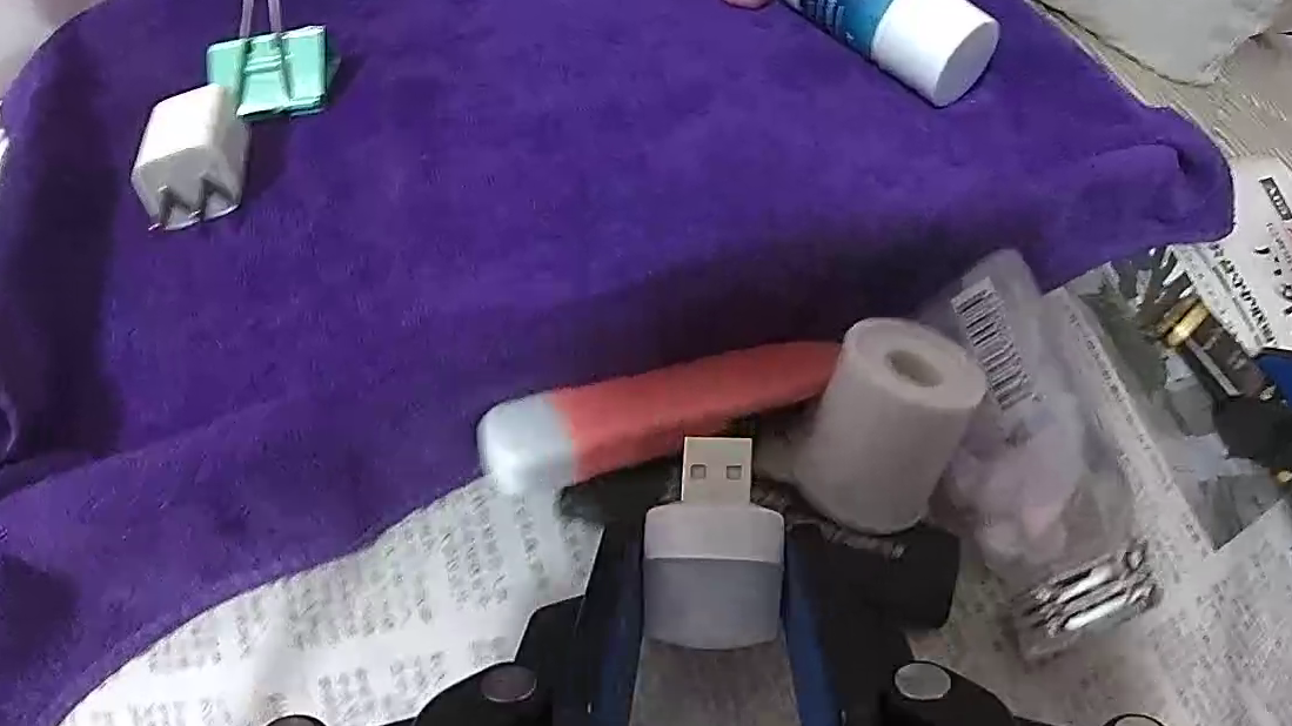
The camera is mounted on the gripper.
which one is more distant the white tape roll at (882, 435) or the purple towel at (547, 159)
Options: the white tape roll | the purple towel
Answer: the purple towel
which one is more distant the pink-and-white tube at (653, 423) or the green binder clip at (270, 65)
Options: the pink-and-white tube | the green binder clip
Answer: the green binder clip
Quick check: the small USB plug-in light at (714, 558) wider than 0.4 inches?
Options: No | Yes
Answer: Yes
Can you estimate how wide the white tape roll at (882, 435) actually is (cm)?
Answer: 2.6 centimeters
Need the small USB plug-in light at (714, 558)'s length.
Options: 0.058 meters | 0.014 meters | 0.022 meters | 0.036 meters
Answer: 0.036 meters
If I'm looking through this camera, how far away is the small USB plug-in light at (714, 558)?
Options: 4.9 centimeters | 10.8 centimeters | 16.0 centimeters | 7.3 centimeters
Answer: 10.8 centimeters
